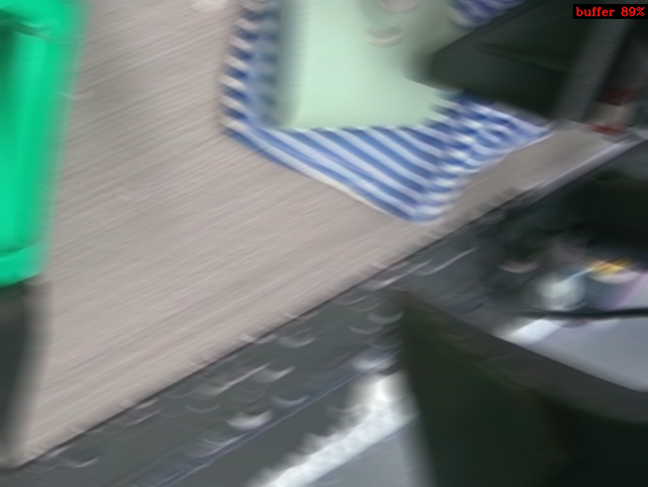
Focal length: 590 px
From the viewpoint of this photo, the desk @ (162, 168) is 30.1 cm away.
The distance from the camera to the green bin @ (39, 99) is 22.4 cm.
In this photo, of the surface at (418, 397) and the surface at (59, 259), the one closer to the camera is the surface at (418, 397).
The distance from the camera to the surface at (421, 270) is 42.0 cm.
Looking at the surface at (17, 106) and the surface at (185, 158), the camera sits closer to the surface at (17, 106).
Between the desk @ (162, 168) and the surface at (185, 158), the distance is 1.4 cm.
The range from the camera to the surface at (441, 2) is 32.3 cm.
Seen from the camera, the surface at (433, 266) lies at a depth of 42.4 cm.
